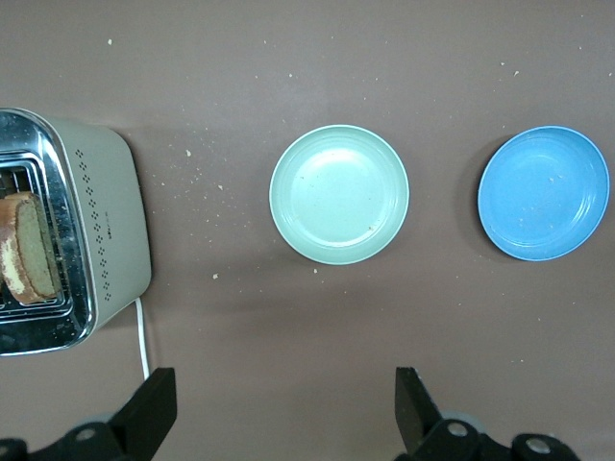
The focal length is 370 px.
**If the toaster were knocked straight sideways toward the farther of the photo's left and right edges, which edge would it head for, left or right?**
right

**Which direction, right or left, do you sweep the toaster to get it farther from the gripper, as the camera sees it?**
left

